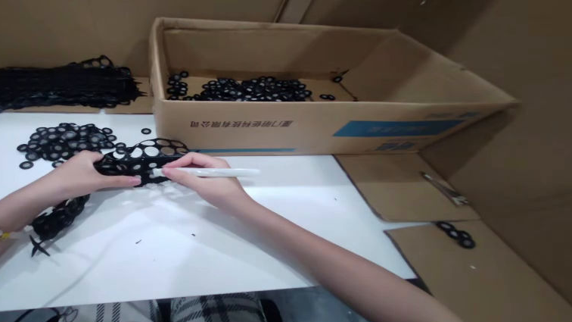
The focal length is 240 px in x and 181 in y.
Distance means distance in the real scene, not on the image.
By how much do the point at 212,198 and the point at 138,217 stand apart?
116mm

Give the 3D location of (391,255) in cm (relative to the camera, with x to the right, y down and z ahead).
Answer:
(12.9, 16.8, 40.7)

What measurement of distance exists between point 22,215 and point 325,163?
1.529 ft

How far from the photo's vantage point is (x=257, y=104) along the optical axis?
12.27 inches

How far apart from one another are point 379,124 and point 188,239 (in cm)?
34.9

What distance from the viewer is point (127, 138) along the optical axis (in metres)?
0.352

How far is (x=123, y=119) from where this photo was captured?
0.375 meters

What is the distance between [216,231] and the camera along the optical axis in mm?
311

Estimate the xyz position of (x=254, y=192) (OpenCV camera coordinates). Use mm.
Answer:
(-46, 67, 390)

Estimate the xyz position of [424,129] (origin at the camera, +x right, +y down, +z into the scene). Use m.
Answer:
(0.194, -0.064, 0.485)

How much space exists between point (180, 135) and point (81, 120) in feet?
0.718

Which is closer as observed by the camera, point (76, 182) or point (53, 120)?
point (76, 182)

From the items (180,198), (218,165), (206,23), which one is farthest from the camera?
(206,23)

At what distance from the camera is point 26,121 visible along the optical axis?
0.911ft

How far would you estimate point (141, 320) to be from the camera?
0.339 m

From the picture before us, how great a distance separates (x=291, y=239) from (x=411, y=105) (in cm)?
28.2

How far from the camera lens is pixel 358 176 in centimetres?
49.2

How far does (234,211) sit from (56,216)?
8.94 inches

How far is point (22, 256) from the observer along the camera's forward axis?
176 mm

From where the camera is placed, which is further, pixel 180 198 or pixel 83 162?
pixel 180 198

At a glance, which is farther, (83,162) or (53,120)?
(53,120)

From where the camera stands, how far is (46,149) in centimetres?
25.8

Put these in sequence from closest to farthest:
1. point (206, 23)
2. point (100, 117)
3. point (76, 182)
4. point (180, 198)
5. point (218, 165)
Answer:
point (76, 182) < point (218, 165) < point (180, 198) < point (100, 117) < point (206, 23)
